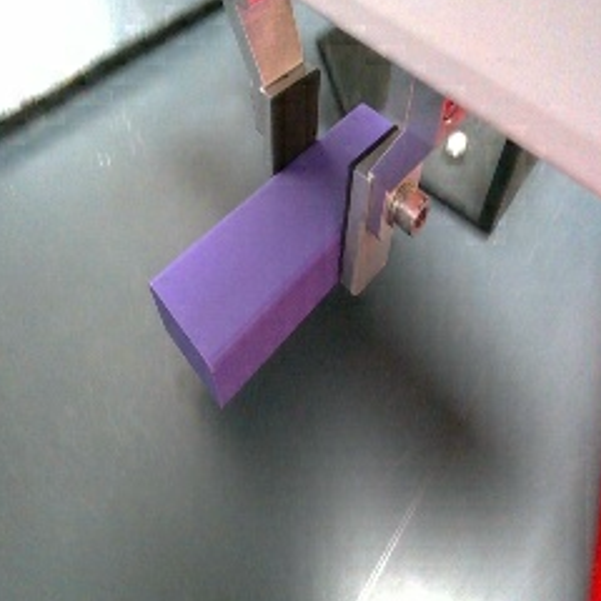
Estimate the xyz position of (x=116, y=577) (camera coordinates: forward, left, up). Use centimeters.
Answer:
(11.4, 5.5, -6.2)

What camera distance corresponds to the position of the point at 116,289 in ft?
0.55

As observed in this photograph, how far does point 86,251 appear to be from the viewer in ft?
0.58

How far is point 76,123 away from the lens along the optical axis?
0.734ft

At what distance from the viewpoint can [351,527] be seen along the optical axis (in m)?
0.12

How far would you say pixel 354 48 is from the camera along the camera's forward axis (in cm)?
20.6

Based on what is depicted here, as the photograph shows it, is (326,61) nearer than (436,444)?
No

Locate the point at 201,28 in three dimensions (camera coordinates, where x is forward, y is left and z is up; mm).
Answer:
(278, 70, 145)

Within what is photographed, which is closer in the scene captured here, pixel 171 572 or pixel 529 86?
pixel 529 86

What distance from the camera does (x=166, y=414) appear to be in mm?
139

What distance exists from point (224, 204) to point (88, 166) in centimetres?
7.8

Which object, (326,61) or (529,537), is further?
(326,61)

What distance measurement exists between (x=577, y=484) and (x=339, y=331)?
0.09 meters

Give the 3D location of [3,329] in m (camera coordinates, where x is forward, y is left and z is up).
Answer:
(0.156, 0.120, -0.009)

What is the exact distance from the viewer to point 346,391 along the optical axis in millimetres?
143

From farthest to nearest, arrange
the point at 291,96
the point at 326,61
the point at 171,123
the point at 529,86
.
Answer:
the point at 171,123, the point at 326,61, the point at 291,96, the point at 529,86

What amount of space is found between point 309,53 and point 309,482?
8.40 inches

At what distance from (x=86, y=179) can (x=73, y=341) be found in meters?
0.08

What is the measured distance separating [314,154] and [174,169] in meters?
0.08

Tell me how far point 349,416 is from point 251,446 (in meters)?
0.04

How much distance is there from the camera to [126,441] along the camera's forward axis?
13.4cm

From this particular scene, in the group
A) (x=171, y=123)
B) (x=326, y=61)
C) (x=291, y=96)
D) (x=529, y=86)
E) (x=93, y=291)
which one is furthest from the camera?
(x=171, y=123)

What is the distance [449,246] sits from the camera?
17.8 centimetres
